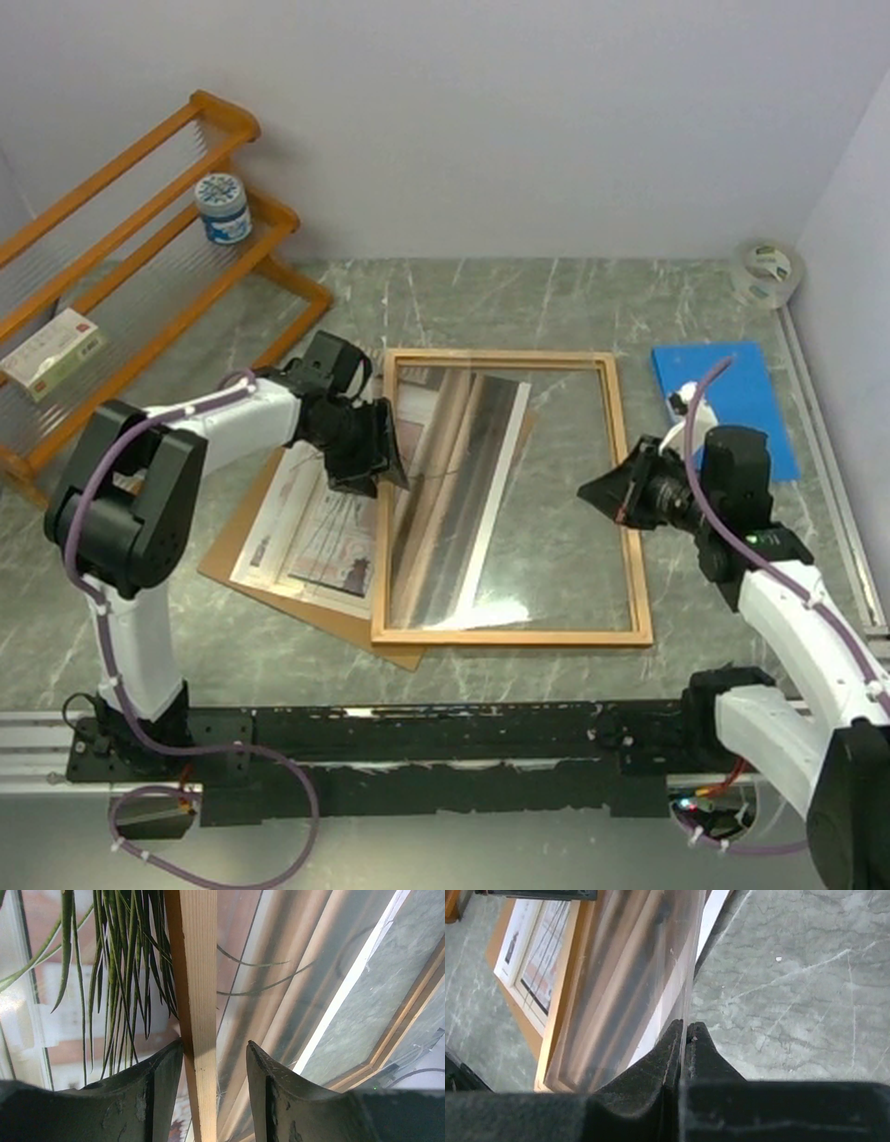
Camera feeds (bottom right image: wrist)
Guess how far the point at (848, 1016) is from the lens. Around 21.5cm
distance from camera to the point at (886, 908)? Around 19.9cm
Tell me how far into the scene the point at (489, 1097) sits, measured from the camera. Around 3.6cm
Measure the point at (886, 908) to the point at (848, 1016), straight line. Around 6.6cm
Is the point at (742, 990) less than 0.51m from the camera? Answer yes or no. Yes
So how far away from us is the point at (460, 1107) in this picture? Around 3.5cm
